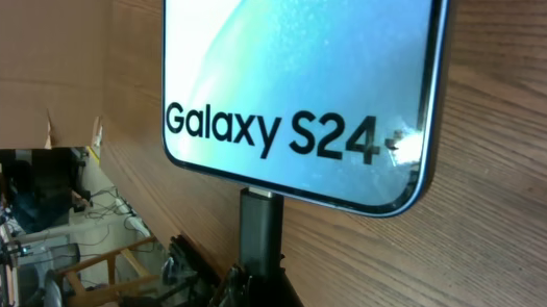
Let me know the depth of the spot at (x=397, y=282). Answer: The distance between the lens and the spot at (x=397, y=282) is 0.309 metres.
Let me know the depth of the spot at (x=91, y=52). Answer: The distance between the lens and the spot at (x=91, y=52) is 0.730 metres.
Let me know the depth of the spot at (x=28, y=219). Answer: The distance between the lens and the spot at (x=28, y=219) is 2.750 metres.
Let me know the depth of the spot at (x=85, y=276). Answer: The distance between the lens and the spot at (x=85, y=276) is 2.026 metres.
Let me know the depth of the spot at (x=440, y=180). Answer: The distance between the lens and the spot at (x=440, y=180) is 0.280 metres.
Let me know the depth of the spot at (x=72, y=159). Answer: The distance between the lens and the spot at (x=72, y=159) is 2.856 metres.
